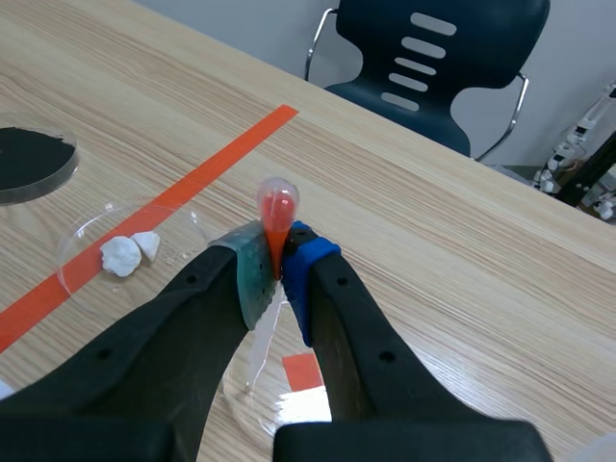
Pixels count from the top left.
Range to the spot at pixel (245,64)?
43.5 cm from the camera.
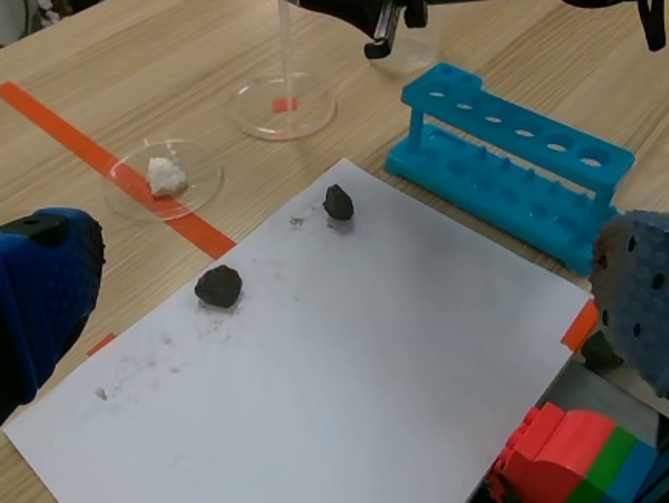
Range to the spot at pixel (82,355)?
35.6 cm from the camera.
